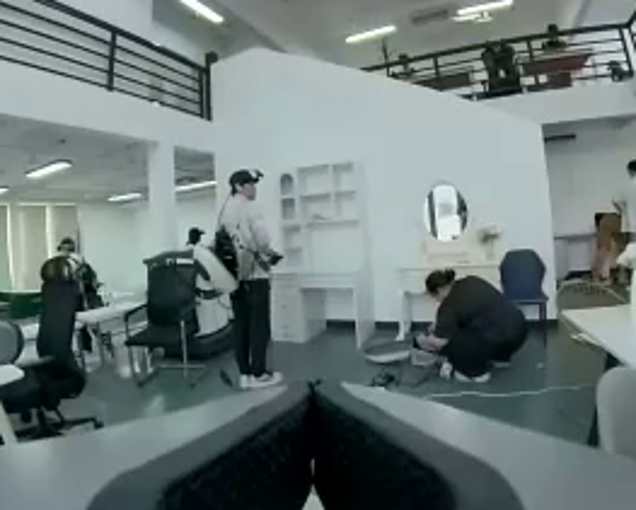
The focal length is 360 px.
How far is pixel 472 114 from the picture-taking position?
3.334m

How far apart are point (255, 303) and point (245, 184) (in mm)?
901

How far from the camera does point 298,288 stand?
3812mm

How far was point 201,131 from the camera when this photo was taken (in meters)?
4.430

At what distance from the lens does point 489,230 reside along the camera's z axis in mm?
3346

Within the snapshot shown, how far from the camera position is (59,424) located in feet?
6.061

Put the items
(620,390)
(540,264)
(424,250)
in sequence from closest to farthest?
(620,390) → (540,264) → (424,250)

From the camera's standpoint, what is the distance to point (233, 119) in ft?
14.458

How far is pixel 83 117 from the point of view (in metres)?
3.069

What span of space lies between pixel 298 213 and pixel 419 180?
1.378 m

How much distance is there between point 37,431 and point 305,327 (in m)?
2.600

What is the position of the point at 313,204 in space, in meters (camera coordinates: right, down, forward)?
(-0.053, -0.564, 4.031)

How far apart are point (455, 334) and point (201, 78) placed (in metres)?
4.552

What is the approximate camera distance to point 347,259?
394.5cm

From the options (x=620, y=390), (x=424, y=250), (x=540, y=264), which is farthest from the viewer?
(x=424, y=250)

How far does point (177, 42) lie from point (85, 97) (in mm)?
3358

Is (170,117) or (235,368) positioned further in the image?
(170,117)

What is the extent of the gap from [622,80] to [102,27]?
656.0cm

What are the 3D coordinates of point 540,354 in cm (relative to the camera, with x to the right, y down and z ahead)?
(186.9, 87.9, 282.0)

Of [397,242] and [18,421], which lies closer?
[18,421]

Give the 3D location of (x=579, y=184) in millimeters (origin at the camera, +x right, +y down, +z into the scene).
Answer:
(3964, -963, 4774)

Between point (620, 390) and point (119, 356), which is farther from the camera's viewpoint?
point (119, 356)

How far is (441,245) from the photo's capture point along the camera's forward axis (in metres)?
3.579
